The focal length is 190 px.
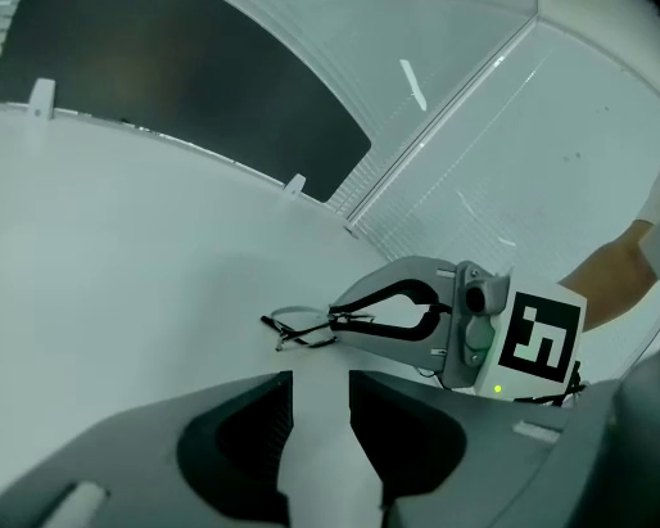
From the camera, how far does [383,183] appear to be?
73.7 cm

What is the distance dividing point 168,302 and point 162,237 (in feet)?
0.219

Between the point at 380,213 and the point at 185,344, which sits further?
the point at 380,213

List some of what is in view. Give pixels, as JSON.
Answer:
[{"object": "white counter", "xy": [105, 248]}]

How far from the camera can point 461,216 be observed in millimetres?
603

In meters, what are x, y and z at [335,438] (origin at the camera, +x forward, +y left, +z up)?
(0.102, -0.005, -0.118)

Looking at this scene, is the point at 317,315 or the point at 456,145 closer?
the point at 317,315

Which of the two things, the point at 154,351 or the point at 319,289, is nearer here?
the point at 154,351

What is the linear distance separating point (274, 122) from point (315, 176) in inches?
7.44

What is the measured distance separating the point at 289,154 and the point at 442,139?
617 mm

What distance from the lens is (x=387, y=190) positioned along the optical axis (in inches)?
29.47

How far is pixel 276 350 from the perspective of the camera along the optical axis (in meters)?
0.130

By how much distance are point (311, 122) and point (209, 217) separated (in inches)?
13.39

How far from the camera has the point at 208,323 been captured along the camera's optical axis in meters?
0.109

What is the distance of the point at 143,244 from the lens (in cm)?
11.0

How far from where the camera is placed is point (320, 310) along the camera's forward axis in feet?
0.672

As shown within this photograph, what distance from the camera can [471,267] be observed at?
0.143m

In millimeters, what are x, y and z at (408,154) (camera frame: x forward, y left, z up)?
(689, -310, 431)
